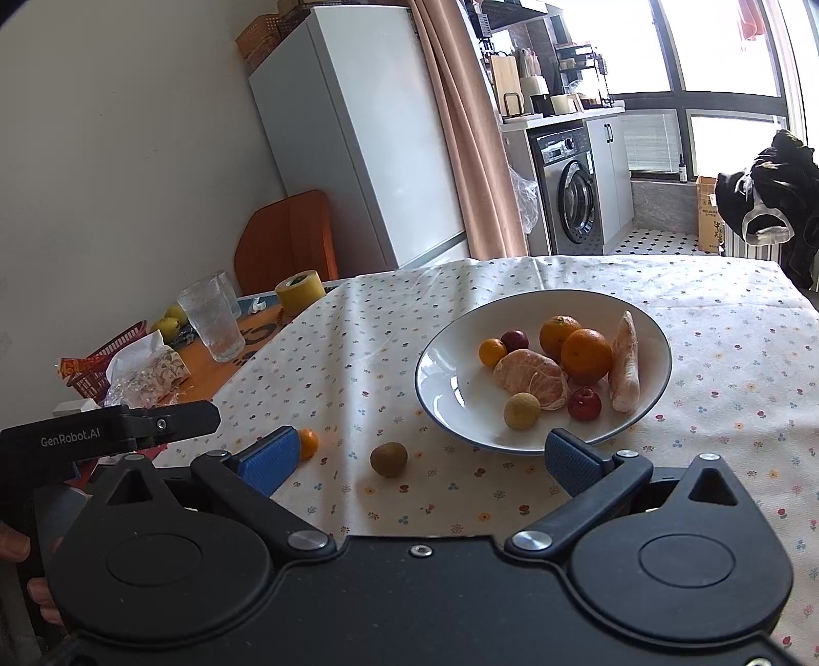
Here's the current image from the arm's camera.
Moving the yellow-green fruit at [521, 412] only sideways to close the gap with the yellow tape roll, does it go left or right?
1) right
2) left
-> 2
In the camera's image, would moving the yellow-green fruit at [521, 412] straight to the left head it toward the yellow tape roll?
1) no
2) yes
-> 2
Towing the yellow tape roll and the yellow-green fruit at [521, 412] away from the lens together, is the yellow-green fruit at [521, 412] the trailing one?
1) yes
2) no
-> 1
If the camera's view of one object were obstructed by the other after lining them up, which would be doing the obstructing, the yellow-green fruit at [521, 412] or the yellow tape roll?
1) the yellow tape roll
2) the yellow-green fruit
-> 2
